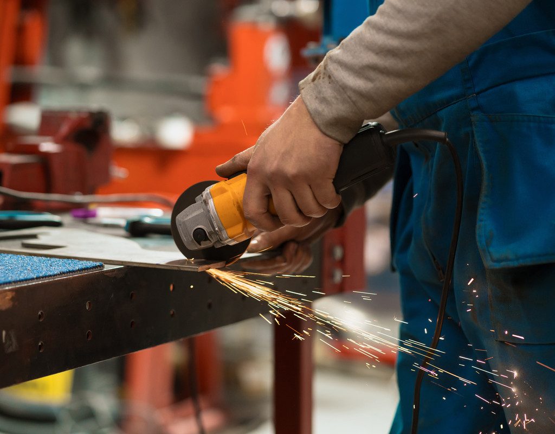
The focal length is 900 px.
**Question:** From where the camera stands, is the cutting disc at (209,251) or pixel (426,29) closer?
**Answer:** pixel (426,29)

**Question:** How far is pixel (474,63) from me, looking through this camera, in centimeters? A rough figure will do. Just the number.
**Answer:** 104

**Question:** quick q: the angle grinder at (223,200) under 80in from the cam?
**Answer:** yes

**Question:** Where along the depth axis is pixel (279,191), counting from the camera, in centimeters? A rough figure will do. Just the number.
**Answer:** 101

